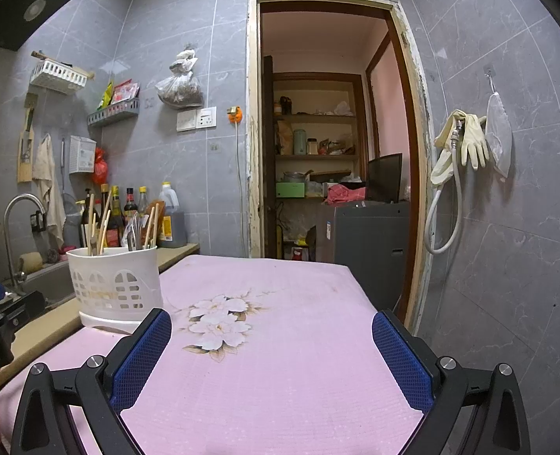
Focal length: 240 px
Q: What's the distance to the white utensil holder at 116,289 from the camera position? Roughly is fine.
A: 28 cm
Q: What's the distance to the surface at 196,189 from the camera position? Roughly is fine.
A: 91 cm
Q: What's the distance to the pink tablecloth at 271,390 from the camera position? Roughly is fine.
A: 21 cm
Q: What's the distance to the surface at 403,191 from the camera position? Roughly is fine.
A: 128 cm
Q: What's the distance to the surface at 186,224 from the camera position? Roughly is fine.
A: 93 cm
Q: What's the distance to the surface at 322,151 from the camera position? Roughly is fine.
A: 211 cm
Q: From where this photo was taken, how far away is the surface at 198,39? Roughly is fine.
A: 80 cm
